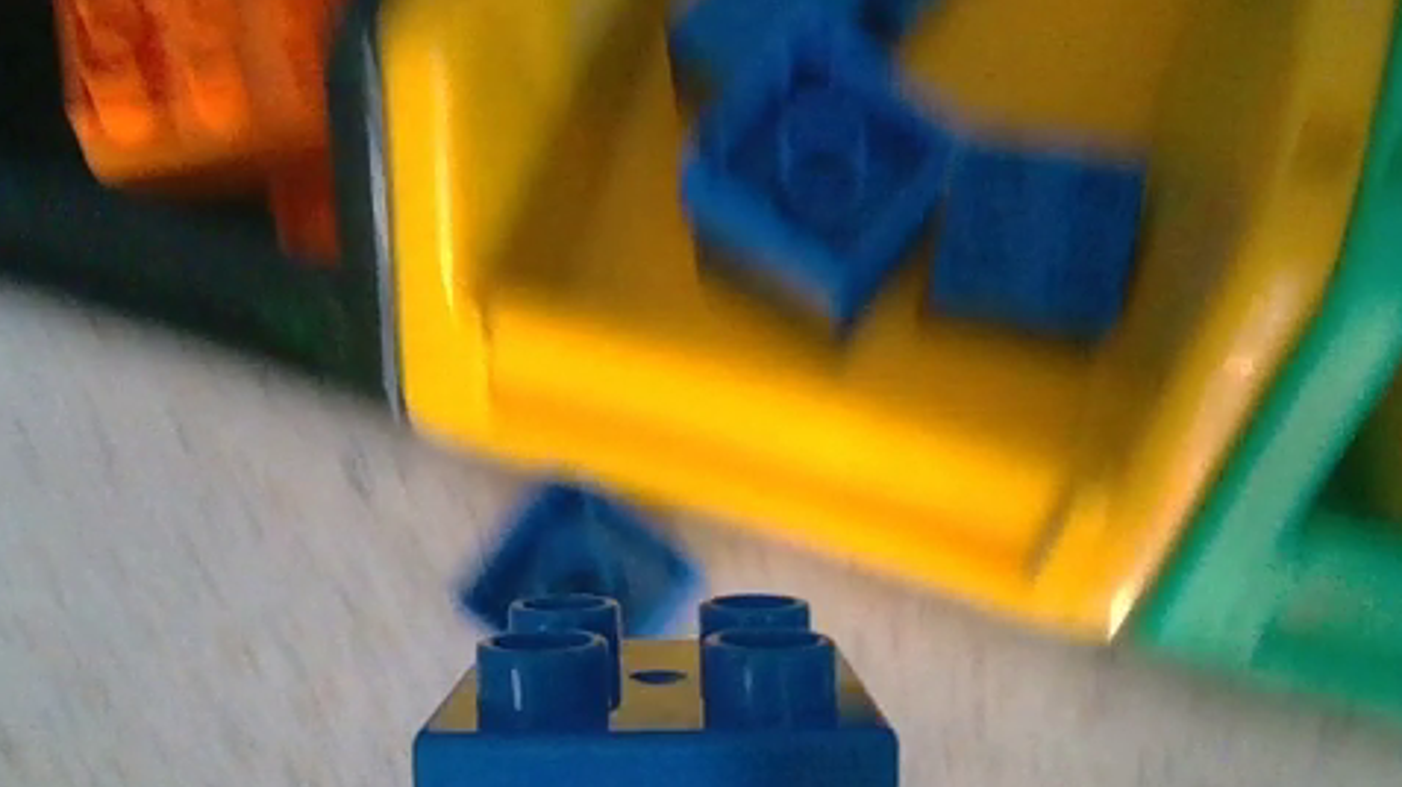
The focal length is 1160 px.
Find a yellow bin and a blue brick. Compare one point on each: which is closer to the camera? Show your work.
Yellow bin: at (1180, 4), depth: about 21.7 cm
Blue brick: at (812, 174), depth: about 17.3 cm
Depths: 17.3 < 21.7
Answer: blue brick
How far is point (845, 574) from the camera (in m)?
0.21
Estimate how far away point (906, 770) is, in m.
0.20
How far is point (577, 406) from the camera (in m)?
0.18
